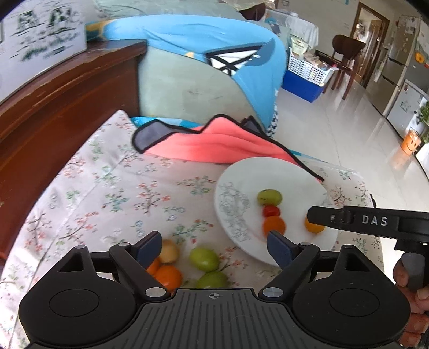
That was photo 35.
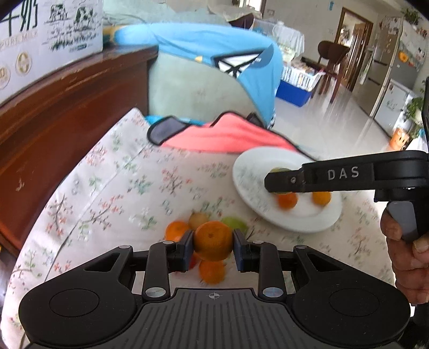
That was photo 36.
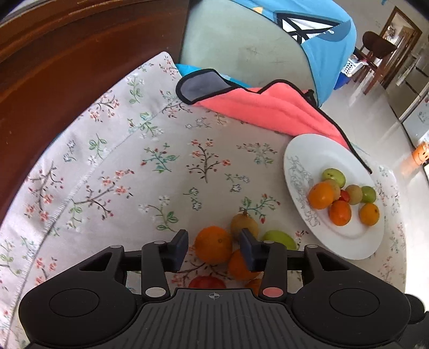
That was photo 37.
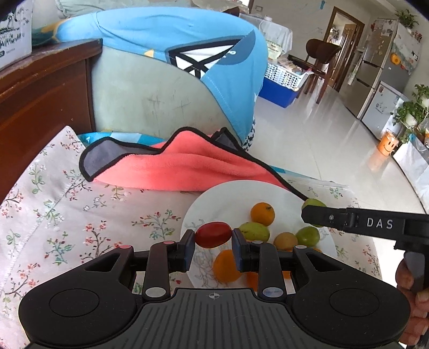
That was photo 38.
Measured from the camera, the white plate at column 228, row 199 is 26.7cm away.
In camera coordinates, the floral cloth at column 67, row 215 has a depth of 20.4cm.
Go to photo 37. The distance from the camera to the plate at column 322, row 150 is 28.6cm.
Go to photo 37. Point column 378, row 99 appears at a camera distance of 187.4cm.
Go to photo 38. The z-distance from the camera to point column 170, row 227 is 23.2cm.
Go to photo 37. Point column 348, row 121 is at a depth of 111.2cm.
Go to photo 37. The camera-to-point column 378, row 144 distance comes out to 112.3cm.
